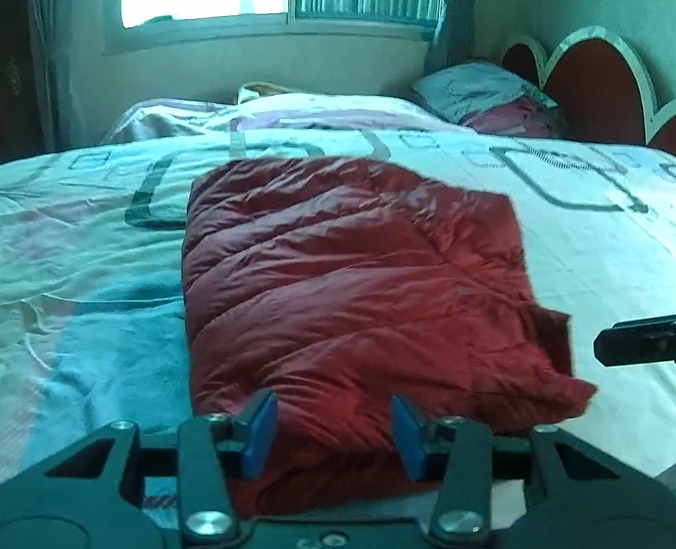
further back: the surface at (193, 109) or the surface at (185, 361):
The surface at (193, 109).
the surface at (511, 65) depth estimate:
68.1in.
the surface at (319, 143) behind the surface at (170, 227) (depth):
9.0in.
